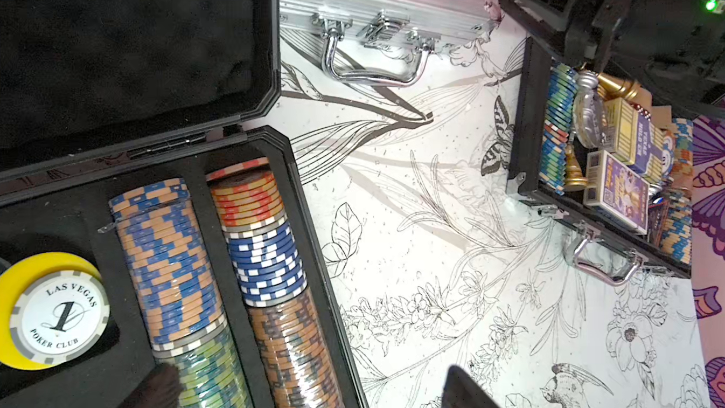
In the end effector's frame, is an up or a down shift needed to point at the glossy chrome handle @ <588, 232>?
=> down
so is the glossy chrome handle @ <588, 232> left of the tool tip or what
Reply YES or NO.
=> NO
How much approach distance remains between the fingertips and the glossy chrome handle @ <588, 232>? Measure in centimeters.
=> 26.5 centimetres
